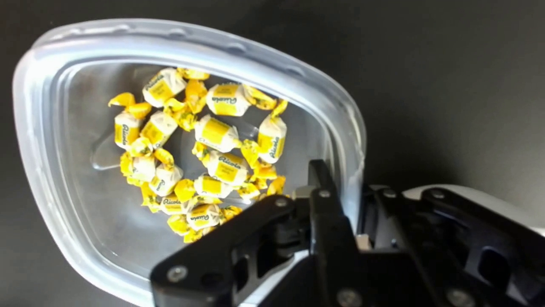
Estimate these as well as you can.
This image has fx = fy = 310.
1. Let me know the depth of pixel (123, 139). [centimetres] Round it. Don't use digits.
nineteen centimetres
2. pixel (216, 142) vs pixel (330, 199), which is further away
pixel (216, 142)
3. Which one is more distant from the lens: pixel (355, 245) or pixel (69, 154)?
pixel (69, 154)
